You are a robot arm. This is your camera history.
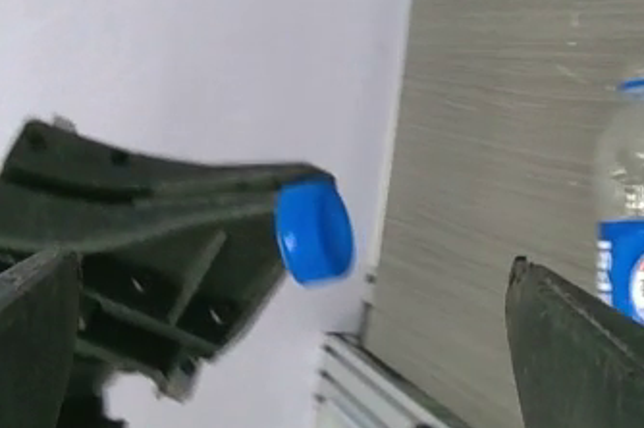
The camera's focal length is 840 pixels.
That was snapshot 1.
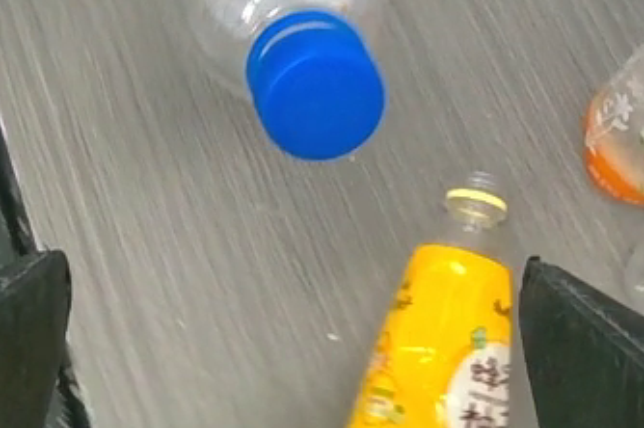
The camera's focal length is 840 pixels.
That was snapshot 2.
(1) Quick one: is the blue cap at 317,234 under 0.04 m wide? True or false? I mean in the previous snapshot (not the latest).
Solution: true
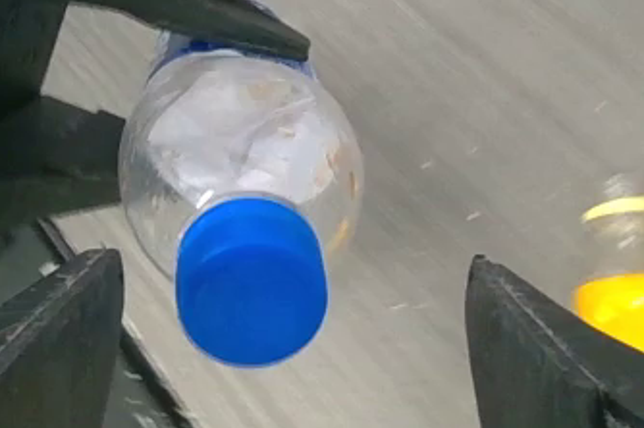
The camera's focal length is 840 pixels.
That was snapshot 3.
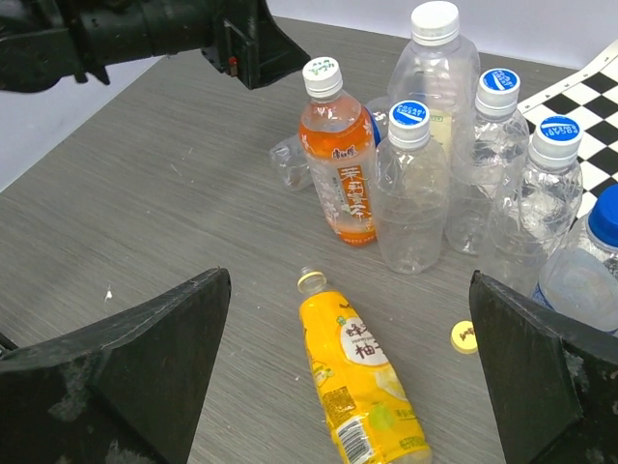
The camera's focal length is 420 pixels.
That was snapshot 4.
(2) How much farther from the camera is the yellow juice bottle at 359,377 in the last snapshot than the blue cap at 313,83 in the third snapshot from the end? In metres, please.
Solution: 0.165 m
